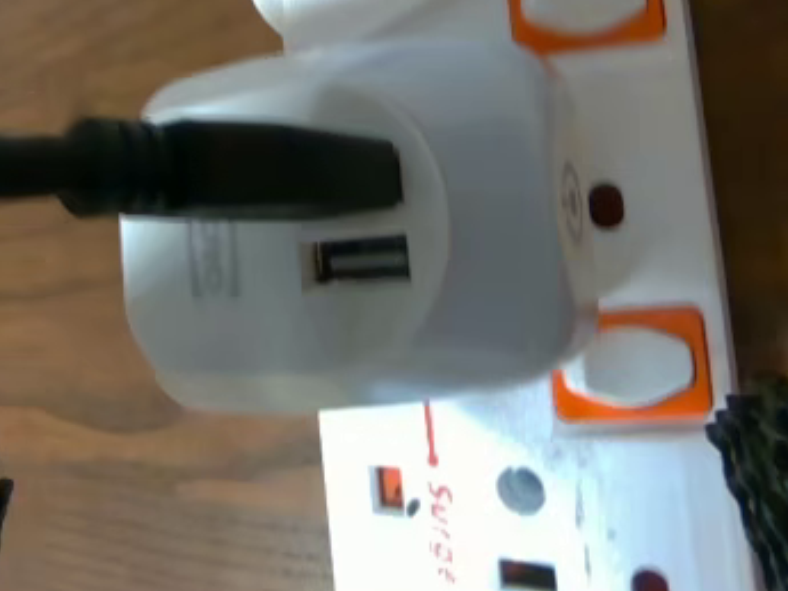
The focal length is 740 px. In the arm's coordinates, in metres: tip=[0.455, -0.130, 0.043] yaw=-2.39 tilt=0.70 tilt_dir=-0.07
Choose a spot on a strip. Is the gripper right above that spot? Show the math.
Strip: pixel (567, 528)
Spot straight below the gripper: (422, 418)
Offset right in the picture ≈ 0.022 m
Offset up in the picture ≈ -0.014 m
Picture right, in the arm's axes = (cos(yaw), sin(yaw)) = (cos(-2.39), sin(-2.39)) = (-0.731, -0.683)
Picture up, in the arm's axes = (-sin(yaw), cos(yaw)) = (0.683, -0.731)
Move = offset right · picture right + offset up · picture up = 0.022 · (-0.731, -0.683) + (-0.014) · (0.683, -0.731) = (-0.026, -0.005) m
Goal = tip + move = (0.455, -0.130) + (-0.026, -0.005) = (0.429, -0.135) m
Length of the move = √((-0.026)² + (-0.005)²) = 0.026 m
Lined up (within 0.02 m)? 0.026 ≥ 0.02, so no
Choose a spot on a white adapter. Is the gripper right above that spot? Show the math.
White adapter: pixel (362, 279)
Spot straight below the gripper: (422, 418)
Offset right in the picture ≈ 0.007 m, after correcting for the viewing angle (in raw pixels, the point is left of the landing spot)
Offset up in the picture ≈ 0.024 m
Picture right, in the arm's axes = (cos(yaw), sin(yaw)) = (cos(-2.39), sin(-2.39)) = (-0.731, -0.683)
Picture up, in the arm's axes = (-sin(yaw), cos(yaw)) = (0.683, -0.731)
Move = offset right · picture right + offset up · picture up = 0.007 · (-0.731, -0.683) + 0.024 · (0.683, -0.731) = (0.011, -0.022) m
Goal = tip + move = (0.455, -0.130) + (0.011, -0.022) = (0.466, -0.152) m
Length of the move = √(0.011² + (-0.022)²) = 0.025 m
Lined up (within 0.02 m)? 0.025 ≥ 0.02, so no
